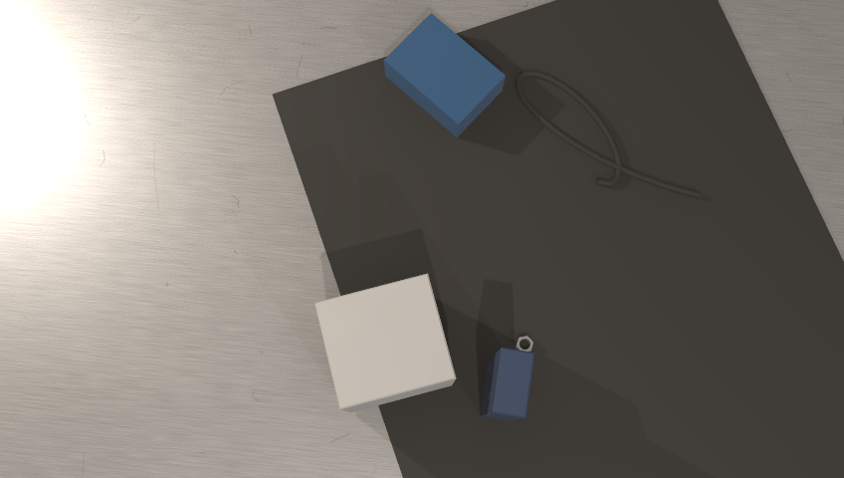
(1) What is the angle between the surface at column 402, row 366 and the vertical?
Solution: Around 90 degrees
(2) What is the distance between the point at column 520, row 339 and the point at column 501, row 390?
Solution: Around 3.8 inches
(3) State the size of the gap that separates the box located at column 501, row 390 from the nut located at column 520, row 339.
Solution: Around 0.4 inches
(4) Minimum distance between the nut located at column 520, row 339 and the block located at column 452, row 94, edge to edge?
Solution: Around 5.5 inches
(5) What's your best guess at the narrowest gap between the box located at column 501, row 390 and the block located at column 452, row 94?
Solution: Around 5.9 inches
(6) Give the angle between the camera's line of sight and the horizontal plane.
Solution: Around 77 degrees
